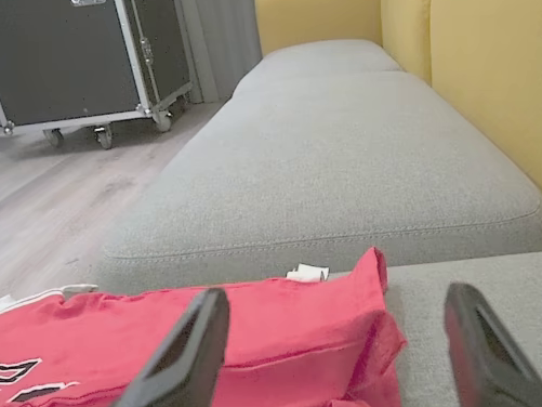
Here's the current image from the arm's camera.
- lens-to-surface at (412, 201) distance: 589 millimetres
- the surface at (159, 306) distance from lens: 391 millimetres
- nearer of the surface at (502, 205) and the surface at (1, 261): the surface at (502, 205)
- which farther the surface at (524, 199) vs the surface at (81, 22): the surface at (81, 22)
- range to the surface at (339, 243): 570 millimetres
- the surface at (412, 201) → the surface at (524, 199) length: 129 millimetres
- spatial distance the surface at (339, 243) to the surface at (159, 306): 239 millimetres
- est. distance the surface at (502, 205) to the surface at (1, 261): 1426 millimetres
